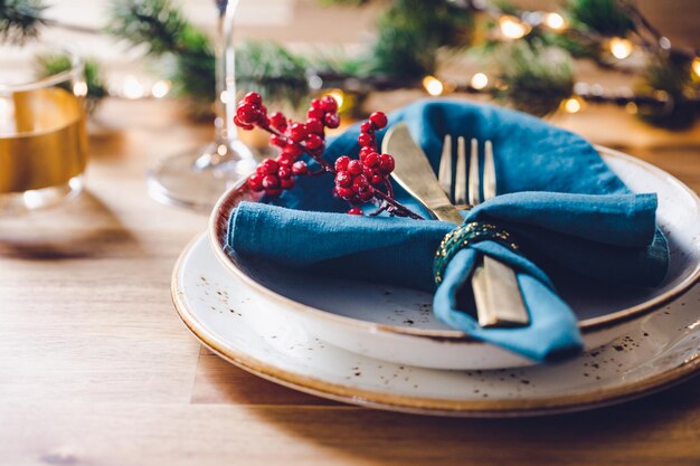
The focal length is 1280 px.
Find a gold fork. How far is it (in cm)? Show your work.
Location: (491, 269)
Opposite edges: (457, 138), (507, 325)
Apparent span = √((507 − 457)² + (325 − 138)²) = 194 px
Physical span ≈ 8.4 cm
Distance from the camera = focal length × physical span / apparent span = 1280 × 8.4 / 194 = 55.4 cm
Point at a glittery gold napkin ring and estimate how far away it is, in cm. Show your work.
Location: (465, 241)
Opposite edges: (433, 262), (501, 228)
Apparent span = √((501 − 433)² + (262 − 228)²) = 76 px
Physical span ≈ 3.5 cm
Distance from the camera = focal length × physical span / apparent span = 1280 × 3.5 / 76 = 58.9 cm
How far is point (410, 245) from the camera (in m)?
0.61
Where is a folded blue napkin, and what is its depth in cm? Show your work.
Location: (530, 208)
Opposite edges: (232, 218), (664, 238)
Apparent span = √((664 − 232)² + (238 − 218)²) = 432 px
Physical span ≈ 20.6 cm
Distance from the camera = focal length × physical span / apparent span = 1280 × 20.6 / 432 = 61.0 cm
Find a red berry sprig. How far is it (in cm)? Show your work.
Location: (312, 144)
Opposite edges: (234, 117), (419, 218)
Apparent span = √((419 − 234)² + (218 − 117)²) = 211 px
Physical span ≈ 11.0 cm
Distance from the camera = focal length × physical span / apparent span = 1280 × 11.0 / 211 = 66.7 cm
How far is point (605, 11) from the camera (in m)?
0.95
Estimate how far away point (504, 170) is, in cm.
71.5
